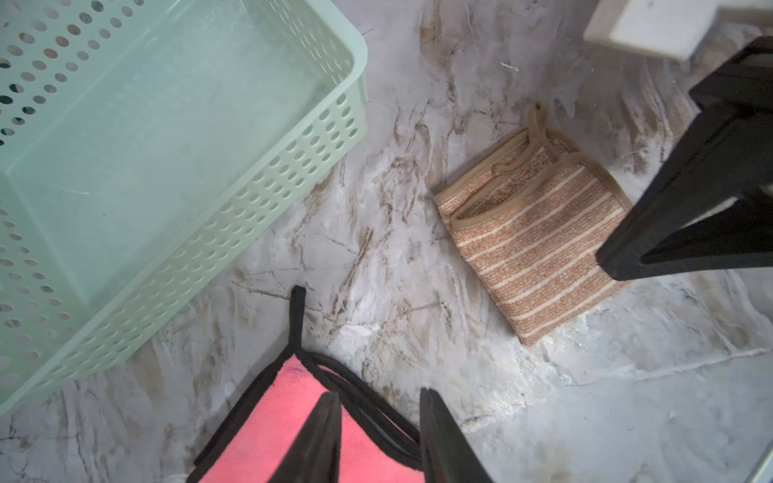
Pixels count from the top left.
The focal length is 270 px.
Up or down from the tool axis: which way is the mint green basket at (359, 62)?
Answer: Up.
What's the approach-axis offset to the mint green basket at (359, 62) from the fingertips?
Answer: About 13.0 centimeters.
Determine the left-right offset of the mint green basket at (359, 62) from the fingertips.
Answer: Left by 1.4 centimeters.
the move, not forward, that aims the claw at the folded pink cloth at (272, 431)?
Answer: Left by 8.6 centimeters / down by 12.8 centimeters.
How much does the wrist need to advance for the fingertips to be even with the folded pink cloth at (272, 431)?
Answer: About 6.5 centimeters.
